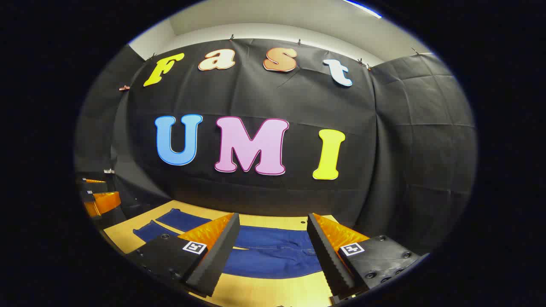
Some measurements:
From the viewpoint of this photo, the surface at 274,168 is 65.0cm away.
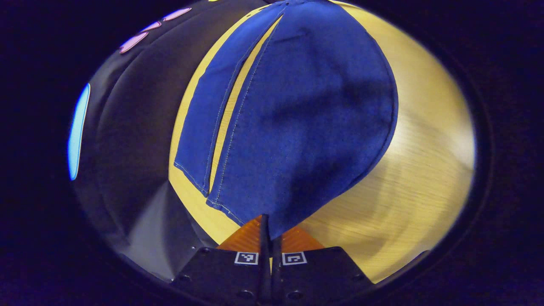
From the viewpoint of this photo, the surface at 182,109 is 32.6cm away.
